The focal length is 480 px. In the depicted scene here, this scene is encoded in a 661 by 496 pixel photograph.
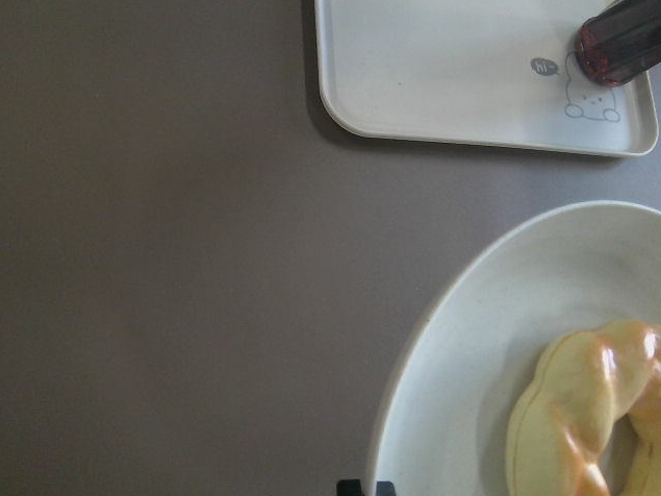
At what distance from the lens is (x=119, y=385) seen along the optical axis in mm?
267

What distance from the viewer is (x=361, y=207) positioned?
0.333 meters

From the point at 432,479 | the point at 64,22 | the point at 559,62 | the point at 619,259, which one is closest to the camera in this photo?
the point at 432,479

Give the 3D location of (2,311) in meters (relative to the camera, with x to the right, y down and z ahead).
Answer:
(-0.175, 0.034, 0.257)

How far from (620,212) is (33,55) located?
0.323 m

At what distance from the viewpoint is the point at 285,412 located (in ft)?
0.953

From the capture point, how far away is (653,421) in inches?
7.57

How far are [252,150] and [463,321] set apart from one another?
192 mm

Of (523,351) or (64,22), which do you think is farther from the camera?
(64,22)

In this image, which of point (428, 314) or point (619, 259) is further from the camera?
point (619, 259)

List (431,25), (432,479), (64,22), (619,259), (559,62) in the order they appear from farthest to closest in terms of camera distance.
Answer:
(559,62)
(431,25)
(64,22)
(619,259)
(432,479)

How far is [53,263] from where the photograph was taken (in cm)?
26.9

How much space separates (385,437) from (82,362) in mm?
183

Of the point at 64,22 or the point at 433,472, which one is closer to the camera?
the point at 433,472

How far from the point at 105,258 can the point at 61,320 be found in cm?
4.0

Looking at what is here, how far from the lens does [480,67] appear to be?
0.387m

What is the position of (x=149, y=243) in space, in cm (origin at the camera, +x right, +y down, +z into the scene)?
(-10.7, -0.3, 28.7)

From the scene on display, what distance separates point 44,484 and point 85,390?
0.049m

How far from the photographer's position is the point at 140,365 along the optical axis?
0.272 meters

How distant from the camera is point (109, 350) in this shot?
26.9 cm

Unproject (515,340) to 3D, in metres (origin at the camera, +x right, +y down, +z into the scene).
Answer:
(0.072, 0.036, 0.189)

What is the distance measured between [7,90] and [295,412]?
25.3 centimetres

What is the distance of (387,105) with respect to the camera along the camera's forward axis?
35.4cm
